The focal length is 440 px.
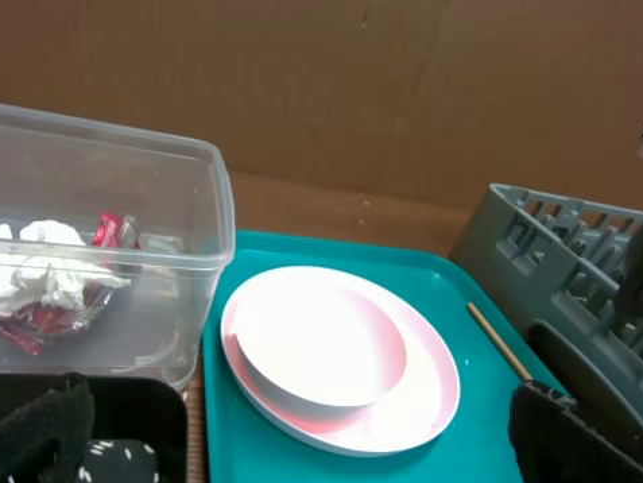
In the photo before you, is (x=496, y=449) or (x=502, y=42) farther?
(x=502, y=42)

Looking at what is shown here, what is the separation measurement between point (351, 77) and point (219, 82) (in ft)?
0.564

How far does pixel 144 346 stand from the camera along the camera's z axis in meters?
0.260

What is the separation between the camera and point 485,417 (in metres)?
0.342

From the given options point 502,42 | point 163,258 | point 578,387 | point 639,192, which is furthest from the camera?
point 639,192

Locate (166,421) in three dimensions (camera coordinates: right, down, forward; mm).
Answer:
(-85, 99, 235)

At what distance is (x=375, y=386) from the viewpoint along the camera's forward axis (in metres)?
0.279

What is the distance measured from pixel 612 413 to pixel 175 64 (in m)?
0.567

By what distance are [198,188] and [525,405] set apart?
1.104 feet

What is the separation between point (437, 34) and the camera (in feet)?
1.890

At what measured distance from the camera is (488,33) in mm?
593

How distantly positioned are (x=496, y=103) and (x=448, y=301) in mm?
345

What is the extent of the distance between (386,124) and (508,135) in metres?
0.208

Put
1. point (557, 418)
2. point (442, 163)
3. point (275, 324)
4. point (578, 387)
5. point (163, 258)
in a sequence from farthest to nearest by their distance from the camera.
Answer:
point (442, 163), point (578, 387), point (275, 324), point (163, 258), point (557, 418)

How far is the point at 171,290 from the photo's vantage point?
0.791 ft

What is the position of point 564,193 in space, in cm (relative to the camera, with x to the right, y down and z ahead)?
(42.4, -8.4, 78.2)

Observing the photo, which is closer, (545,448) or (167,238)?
(545,448)

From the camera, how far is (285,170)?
62.5 centimetres

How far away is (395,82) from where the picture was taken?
598 mm

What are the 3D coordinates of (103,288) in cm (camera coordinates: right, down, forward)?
(-11.6, 2.5, 22.7)

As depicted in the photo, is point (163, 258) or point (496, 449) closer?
point (163, 258)

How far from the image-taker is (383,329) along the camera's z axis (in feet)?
1.042
